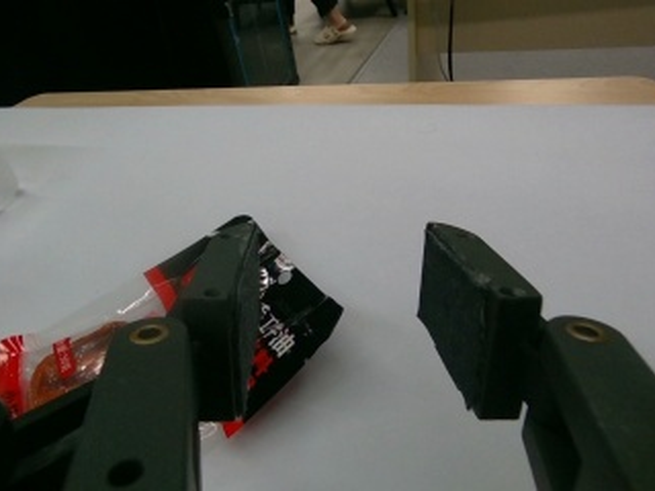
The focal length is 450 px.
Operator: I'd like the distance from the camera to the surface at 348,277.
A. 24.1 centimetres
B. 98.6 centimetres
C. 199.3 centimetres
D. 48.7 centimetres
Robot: A
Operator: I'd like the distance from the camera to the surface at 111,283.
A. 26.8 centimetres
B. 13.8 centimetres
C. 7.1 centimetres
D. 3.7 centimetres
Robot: A
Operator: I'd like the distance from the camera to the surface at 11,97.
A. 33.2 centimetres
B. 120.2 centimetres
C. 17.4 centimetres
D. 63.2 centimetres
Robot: B
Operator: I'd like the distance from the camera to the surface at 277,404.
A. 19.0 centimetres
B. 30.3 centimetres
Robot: A
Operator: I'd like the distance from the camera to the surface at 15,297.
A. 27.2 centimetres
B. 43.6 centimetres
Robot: A
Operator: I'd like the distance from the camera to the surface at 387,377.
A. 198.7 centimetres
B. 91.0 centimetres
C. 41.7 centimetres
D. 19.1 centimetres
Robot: D
